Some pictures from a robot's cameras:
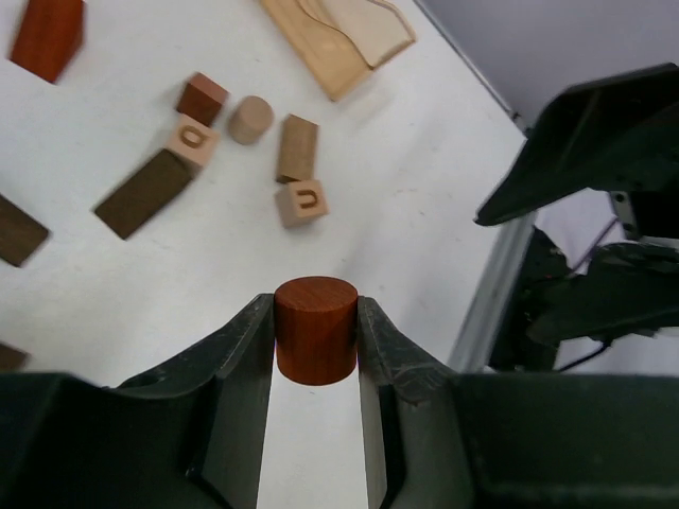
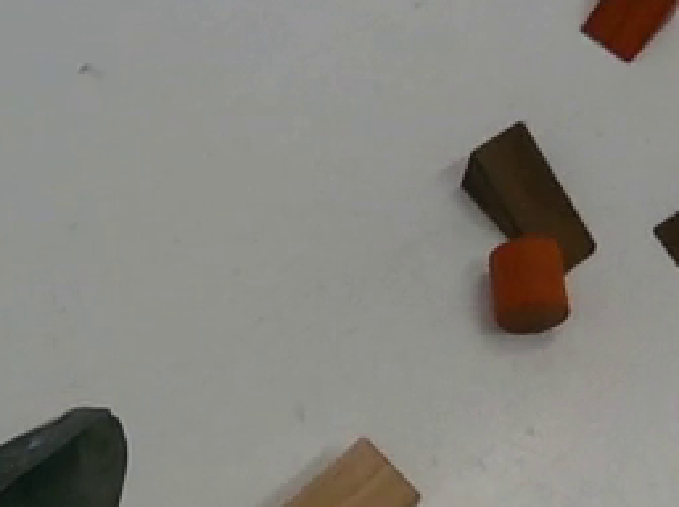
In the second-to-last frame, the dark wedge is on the left.
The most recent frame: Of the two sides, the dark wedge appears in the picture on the right.
